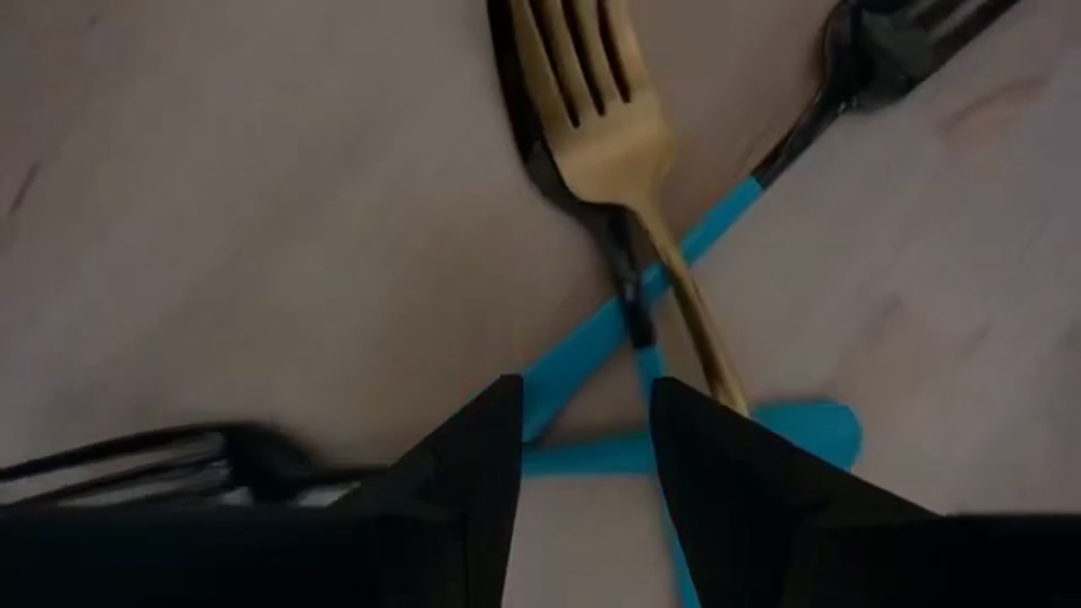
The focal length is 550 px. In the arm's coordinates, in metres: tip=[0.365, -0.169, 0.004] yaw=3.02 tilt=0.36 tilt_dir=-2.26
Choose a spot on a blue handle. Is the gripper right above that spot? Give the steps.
Blue handle: at (583, 455)
Going straight down, the gripper lands at: (587, 398)
Gap right in the picture ≈ -0.002 m
Gap up in the picture ≈ -0.012 m
Picture right, in the arm's axes = (cos(yaw), sin(yaw)) = (cos(3.02), sin(3.02)) = (-0.993, 0.121)
Picture up, in the arm's axes = (-sin(yaw), cos(yaw)) = (-0.121, -0.993)
Move = gap right × picture right + gap up × picture up = -0.002 × (-0.993, 0.121) + (-0.012) × (-0.121, -0.993) = (0.003, 0.012) m
Goal = tip + move = (0.365, -0.169) + (0.003, 0.012) = (0.368, -0.157) m
Length of the move = √(0.003² + 0.012²) = 0.012 m
Lined up (within 0.02 m)? 0.012 < 0.02, so yes
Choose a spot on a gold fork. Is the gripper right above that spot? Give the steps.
Gold fork: at (592, 102)
Going straight down, the gripper lands at: (587, 398)
Gap right in the picture ≈ -0.001 m
Gap up in the picture ≈ 0.059 m
Picture right, in the arm's axes = (cos(yaw), sin(yaw)) = (cos(3.02), sin(3.02)) = (-0.993, 0.121)
Picture up, in the arm's axes = (-sin(yaw), cos(yaw)) = (-0.121, -0.993)
Move = gap right × picture right + gap up × picture up = -0.001 × (-0.993, 0.121) + 0.059 × (-0.121, -0.993) = (-0.006, -0.059) m
Goal = tip + move = (0.365, -0.169) + (-0.006, -0.059) = (0.359, -0.228) m
Length of the move = √((-0.006)² + (-0.059)²) = 0.059 m
Lined up (within 0.02 m)? 0.059 ≥ 0.02, so no
